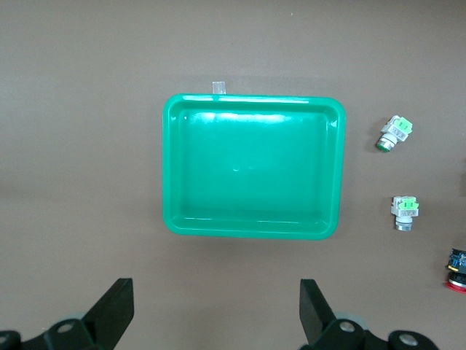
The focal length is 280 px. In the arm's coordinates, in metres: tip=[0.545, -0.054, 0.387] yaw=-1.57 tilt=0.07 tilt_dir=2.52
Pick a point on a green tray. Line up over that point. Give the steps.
Green tray: at (251, 175)
Where the gripper would land: (238, 180)
Gap right in the picture: about 0.025 m
Gap up in the picture: about 0.009 m
Picture right, in the arm's axes = (cos(yaw), sin(yaw)) = (cos(-1.57), sin(-1.57)) = (0.001, -1.000)
Picture up, in the arm's axes = (-sin(yaw), cos(yaw)) = (1.000, 0.001)
Move = gap right * picture right + gap up * picture up = 0.025 * (0.001, -1.000) + 0.009 * (1.000, 0.001) = (0.009, -0.025) m
New position = tip + move = (0.545, -0.054) + (0.009, -0.025) = (0.554, -0.079) m
Length of the move = sqrt(0.009^2 + (-0.025)^2) = 0.027 m
Lined up to begin with (within 0.02 m)? 0.027 >= 0.02, so no
